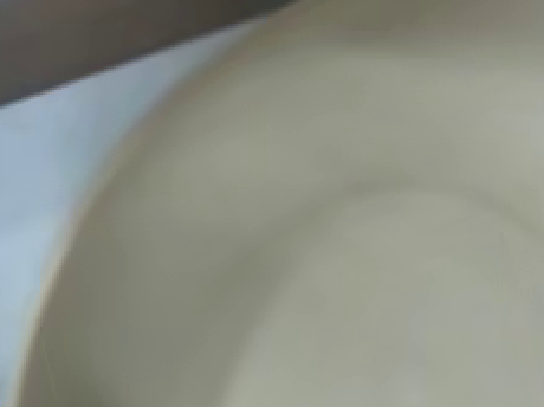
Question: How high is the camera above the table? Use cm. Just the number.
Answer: 20.7

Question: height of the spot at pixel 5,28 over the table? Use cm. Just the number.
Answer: 0.0

